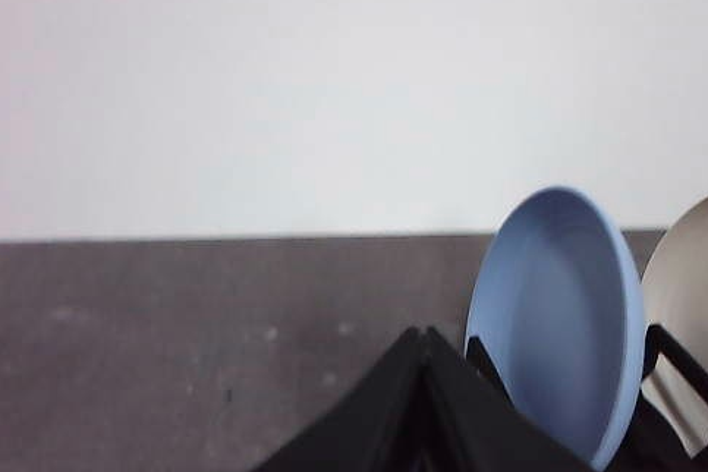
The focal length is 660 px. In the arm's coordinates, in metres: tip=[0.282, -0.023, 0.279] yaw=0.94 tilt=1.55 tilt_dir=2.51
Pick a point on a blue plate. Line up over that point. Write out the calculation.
Blue plate: pixel (557, 317)
Going straight down, the gripper lands: below the image
Error right in the image ≈ 0.100 m
Error up in the image ≈ 0.279 m
Image right, in the arm's axes = (cos(yaw), sin(yaw)) = (cos(0.94), sin(0.94)) = (0.590, 0.808)
Image up, in the arm's axes = (-sin(yaw), cos(yaw)) = (-0.808, 0.590)
Move = error right × image right + error up × image up = 0.100 × (0.590, 0.808) + 0.279 × (-0.808, 0.590) = (-0.166, 0.245) m
Target = tip + move = (0.282, -0.023) + (-0.166, 0.245) = (0.116, 0.222) m
Distance to move = √((-0.166)² + 0.245²) = 0.296 m
Lined up already (within 0.02 m)? 0.296 ≥ 0.02, so no
